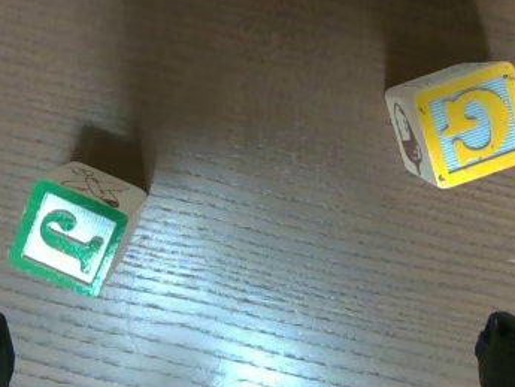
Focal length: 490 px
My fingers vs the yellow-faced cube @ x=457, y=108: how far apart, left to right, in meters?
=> 0.063 meters to the right
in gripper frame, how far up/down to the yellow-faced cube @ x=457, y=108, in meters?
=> 0.027 meters up
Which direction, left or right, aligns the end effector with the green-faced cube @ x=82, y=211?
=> Left
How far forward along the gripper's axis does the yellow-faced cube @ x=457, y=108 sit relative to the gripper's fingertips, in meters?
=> Approximately 0.061 meters
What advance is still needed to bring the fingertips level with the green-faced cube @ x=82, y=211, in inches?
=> Approximately 2.1 inches
